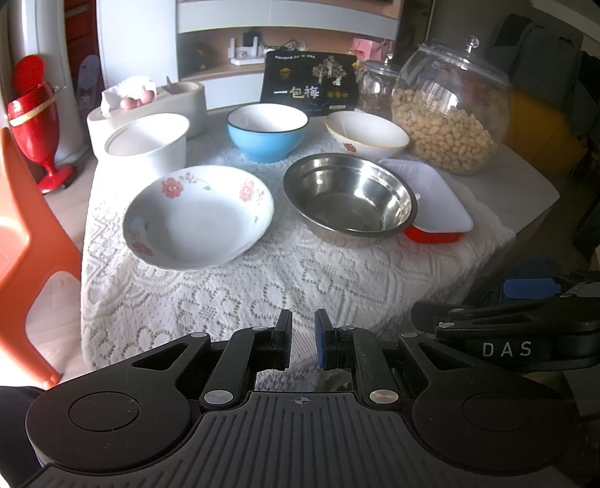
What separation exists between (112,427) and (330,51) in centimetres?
251.2

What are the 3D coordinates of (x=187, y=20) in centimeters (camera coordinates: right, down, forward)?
(-63.7, -127.6, 108.8)

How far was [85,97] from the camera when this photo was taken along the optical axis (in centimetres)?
117.5

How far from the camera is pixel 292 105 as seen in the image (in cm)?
58.2

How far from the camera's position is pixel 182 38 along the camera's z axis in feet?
4.033

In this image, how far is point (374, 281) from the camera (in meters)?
0.316

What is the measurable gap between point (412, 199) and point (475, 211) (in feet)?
0.658

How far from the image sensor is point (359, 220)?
1.242 feet

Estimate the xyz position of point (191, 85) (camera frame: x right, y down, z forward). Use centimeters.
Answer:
(-23.1, -34.0, 48.7)

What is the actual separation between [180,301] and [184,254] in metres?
0.063

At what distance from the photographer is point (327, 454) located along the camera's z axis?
4.3 centimetres

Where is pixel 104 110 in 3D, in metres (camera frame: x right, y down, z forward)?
(-0.368, -0.257, 0.383)

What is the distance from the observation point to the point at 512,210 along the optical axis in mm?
470

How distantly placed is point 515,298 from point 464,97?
1.416 ft

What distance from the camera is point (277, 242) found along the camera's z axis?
34.2cm

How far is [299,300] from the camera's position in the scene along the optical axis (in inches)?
11.42

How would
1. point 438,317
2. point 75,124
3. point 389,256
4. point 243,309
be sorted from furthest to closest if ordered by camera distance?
point 75,124 → point 389,256 → point 243,309 → point 438,317

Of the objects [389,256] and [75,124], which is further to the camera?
[75,124]

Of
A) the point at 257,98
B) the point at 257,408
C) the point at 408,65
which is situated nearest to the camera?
the point at 257,408

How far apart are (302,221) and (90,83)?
180.6cm

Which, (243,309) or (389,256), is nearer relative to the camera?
(243,309)

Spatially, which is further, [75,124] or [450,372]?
[75,124]

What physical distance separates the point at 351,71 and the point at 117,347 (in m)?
0.723
